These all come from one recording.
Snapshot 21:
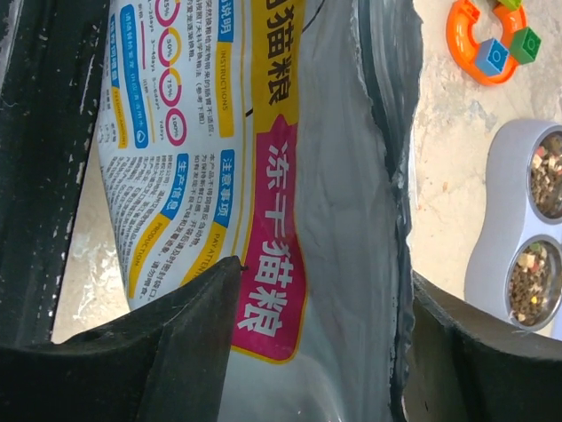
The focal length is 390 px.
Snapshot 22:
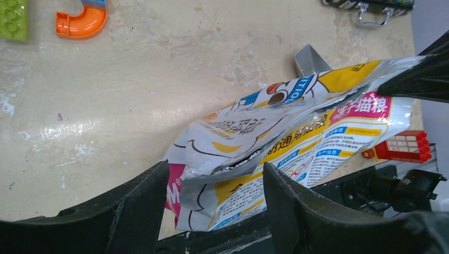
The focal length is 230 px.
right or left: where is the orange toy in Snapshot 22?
left

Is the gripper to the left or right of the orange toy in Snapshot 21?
left

